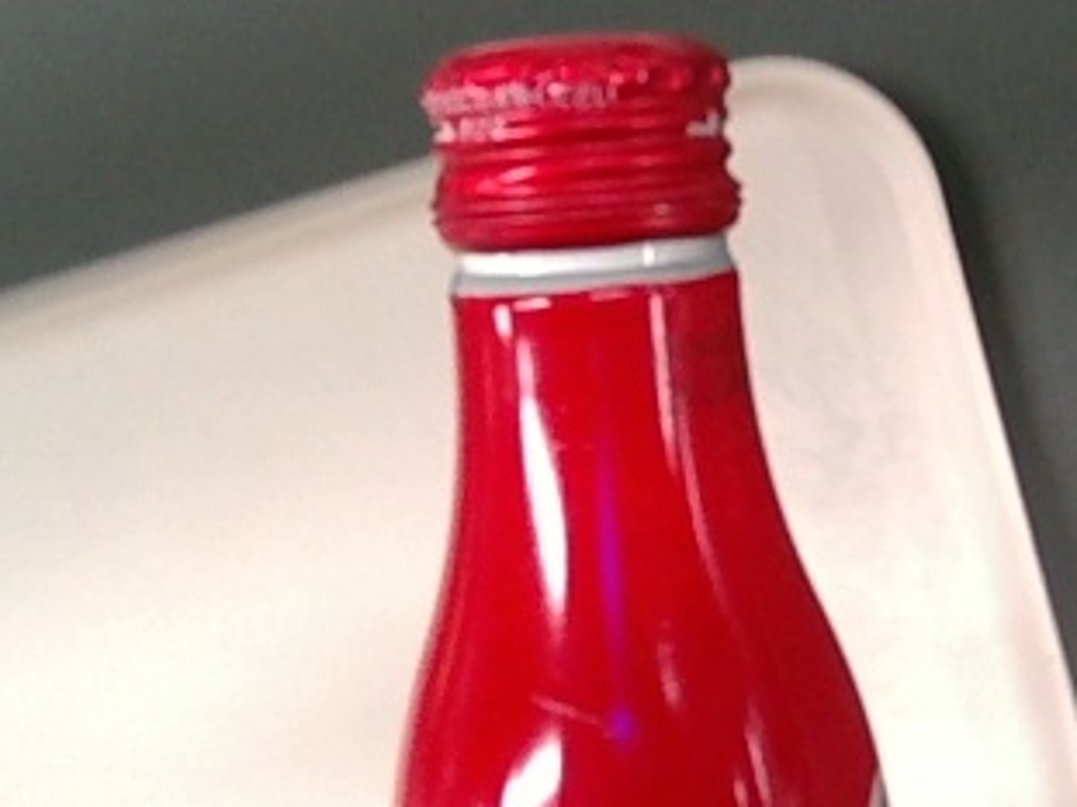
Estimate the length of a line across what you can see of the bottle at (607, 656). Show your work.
Physical size ~ 3.8 cm
Opposite edges: (424, 656), (839, 656)
Size in pixels = 839 - 424 = 415 px
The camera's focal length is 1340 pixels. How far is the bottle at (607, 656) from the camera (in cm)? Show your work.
Depth = focal length * physical size / size in pixels = 1340 * 3.8 / 415 = 12.3 cm
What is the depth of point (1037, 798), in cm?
27.2
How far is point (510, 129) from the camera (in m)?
0.111
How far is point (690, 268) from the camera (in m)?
0.115
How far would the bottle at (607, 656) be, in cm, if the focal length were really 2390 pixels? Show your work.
Depth = focal length * physical size / size in pixels = 2390 * 3.8 / 415 = 21.9 cm
